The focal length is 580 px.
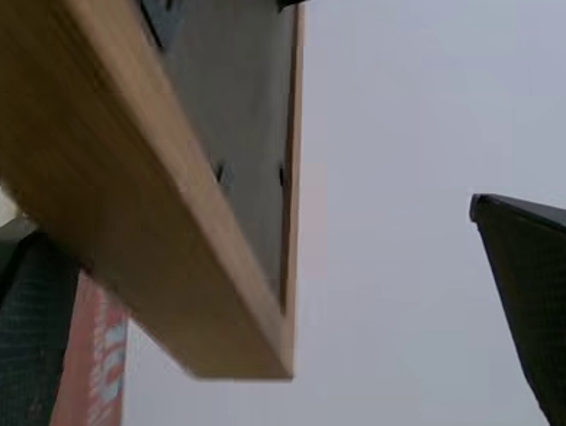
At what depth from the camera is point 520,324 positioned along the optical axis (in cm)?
9.4

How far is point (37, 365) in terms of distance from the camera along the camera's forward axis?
2.83 inches

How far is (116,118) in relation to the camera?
0.192ft

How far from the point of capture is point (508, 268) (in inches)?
3.83

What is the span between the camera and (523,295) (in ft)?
0.303

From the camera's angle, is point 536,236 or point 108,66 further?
point 536,236

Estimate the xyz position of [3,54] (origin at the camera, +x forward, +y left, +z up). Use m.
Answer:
(0.053, 0.027, 0.016)

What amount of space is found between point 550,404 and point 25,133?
0.261 ft

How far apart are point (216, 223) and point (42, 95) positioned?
30 millimetres

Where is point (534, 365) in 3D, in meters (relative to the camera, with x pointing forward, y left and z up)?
(0.090, -0.037, -0.022)

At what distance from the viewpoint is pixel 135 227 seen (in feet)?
0.241

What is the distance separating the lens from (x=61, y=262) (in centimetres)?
7.8

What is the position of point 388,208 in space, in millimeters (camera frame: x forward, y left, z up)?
(586, -104, 5)

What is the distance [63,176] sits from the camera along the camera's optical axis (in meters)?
0.066

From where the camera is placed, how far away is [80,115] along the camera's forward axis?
58 mm

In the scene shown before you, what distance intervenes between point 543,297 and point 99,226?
6.3cm

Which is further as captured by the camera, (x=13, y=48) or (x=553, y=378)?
(x=553, y=378)

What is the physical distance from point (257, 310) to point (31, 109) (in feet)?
0.163
